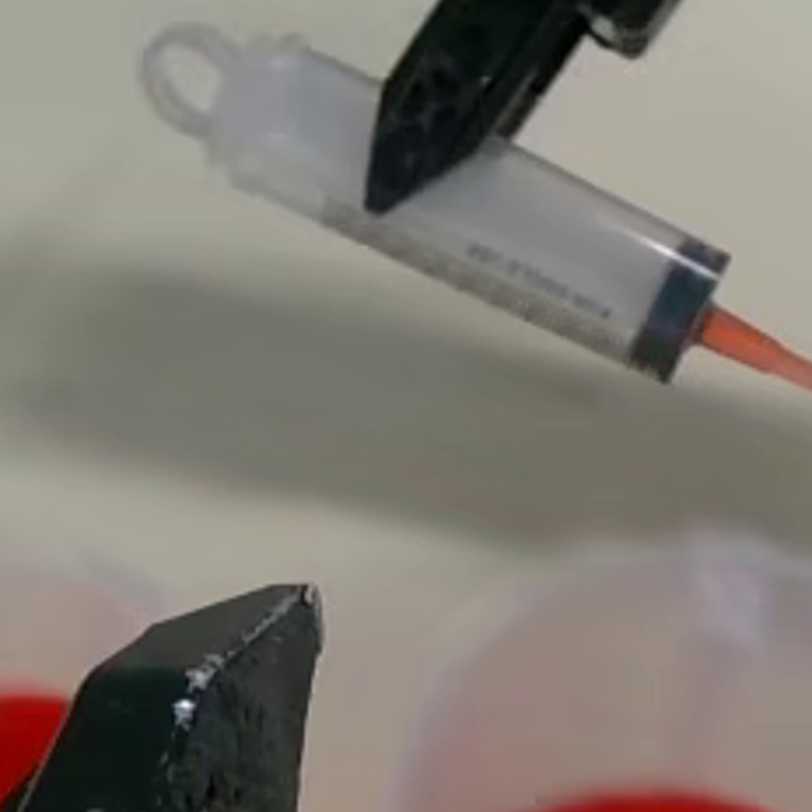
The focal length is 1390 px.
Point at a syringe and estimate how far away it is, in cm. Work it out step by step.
Location: (509, 229)
Endpoints: (454, 285), (518, 153)
Size in the image = √((518 - 454)² + (285 - 153)²) = 147 px
Physical size ≈ 3.5 cm
Distance = focal length × physical size / size in the image = 1390 × 3.5 / 147 = 33.1 cm
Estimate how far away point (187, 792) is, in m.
0.070
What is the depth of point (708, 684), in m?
0.225
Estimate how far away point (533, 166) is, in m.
0.322
